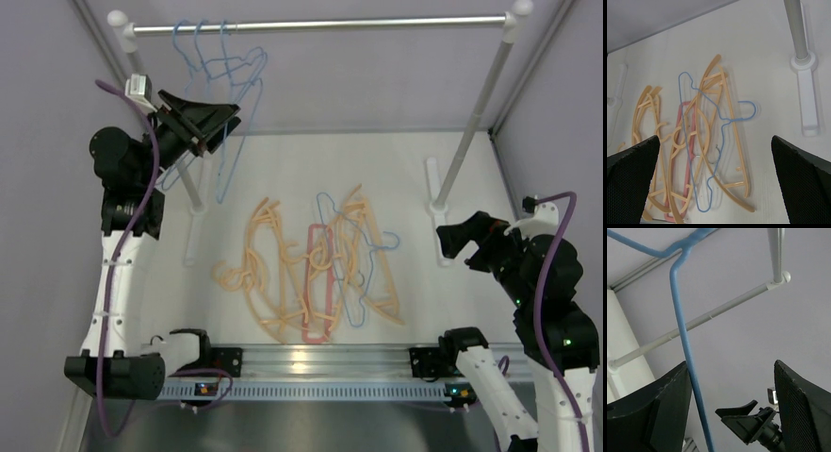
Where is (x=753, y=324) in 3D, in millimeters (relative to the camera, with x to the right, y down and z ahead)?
(134, -60, 898)

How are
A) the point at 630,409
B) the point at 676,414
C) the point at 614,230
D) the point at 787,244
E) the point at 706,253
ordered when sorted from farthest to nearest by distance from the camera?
the point at 706,253 > the point at 787,244 > the point at 614,230 > the point at 676,414 > the point at 630,409

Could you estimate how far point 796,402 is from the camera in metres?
0.093

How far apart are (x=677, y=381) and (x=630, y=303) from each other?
0.985 metres

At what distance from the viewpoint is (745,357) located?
0.915 m

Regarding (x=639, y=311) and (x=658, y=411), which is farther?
(x=639, y=311)

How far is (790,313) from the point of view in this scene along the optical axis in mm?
860

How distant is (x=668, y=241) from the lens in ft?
2.889

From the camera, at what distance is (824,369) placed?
84.4cm

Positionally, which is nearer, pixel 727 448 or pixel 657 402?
pixel 657 402

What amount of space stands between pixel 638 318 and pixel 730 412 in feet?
1.989

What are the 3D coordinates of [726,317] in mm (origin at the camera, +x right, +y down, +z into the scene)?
(31, -90, 921)

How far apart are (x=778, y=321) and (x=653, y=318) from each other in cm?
52.6

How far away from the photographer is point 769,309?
0.879 meters

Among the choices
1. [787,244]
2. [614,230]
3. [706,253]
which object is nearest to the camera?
[614,230]

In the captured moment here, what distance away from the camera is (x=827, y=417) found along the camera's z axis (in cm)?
6.3

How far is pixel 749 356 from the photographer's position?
0.911 metres

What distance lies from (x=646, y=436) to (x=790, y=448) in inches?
2.63

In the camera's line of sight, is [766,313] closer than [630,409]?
No

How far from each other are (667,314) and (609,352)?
0.299 metres

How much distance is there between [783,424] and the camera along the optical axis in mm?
117

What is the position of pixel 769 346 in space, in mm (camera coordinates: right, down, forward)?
(195, 25, 890)

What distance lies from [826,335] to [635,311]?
2.578ft
